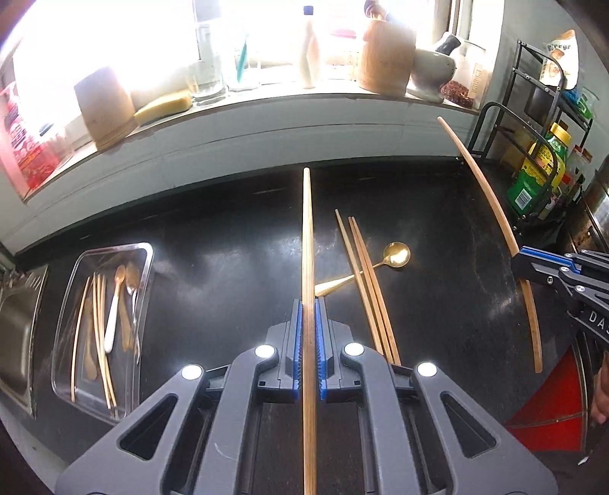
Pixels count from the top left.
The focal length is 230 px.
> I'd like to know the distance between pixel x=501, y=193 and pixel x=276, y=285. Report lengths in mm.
Looks like 549 mm.
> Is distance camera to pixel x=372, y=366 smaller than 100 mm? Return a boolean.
True
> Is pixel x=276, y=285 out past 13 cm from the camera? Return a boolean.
True
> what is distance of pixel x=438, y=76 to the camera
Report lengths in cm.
29.0 cm.
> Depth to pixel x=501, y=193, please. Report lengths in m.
About 0.403 m from the camera.
